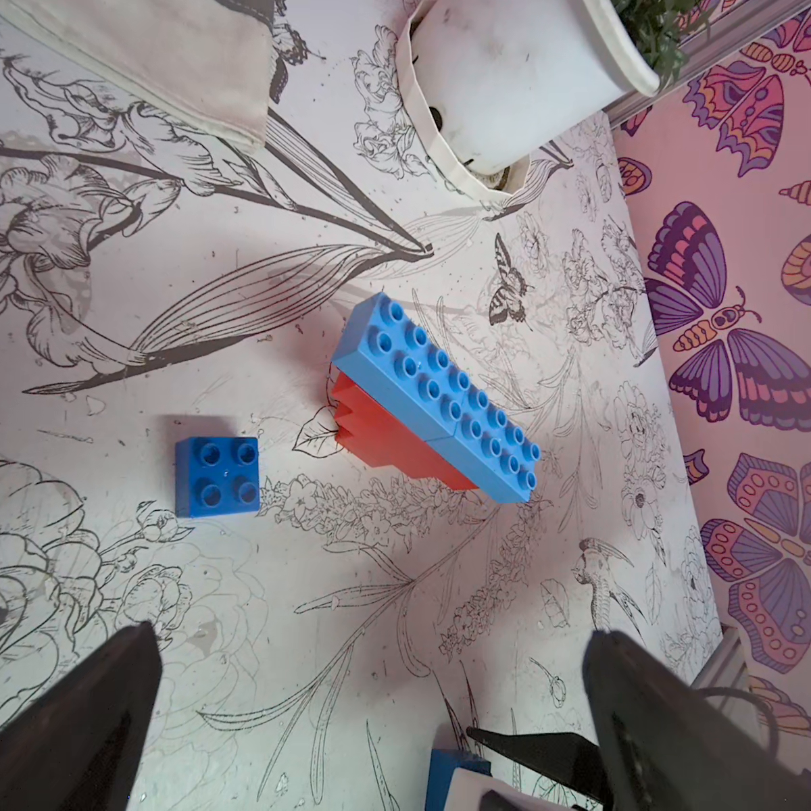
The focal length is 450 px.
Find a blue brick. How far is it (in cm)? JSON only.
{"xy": [217, 463], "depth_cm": 19.3}
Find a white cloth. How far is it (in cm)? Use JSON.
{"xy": [182, 52], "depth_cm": 24.0}
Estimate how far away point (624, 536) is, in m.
0.473
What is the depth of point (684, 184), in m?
0.658
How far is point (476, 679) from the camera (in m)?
0.299
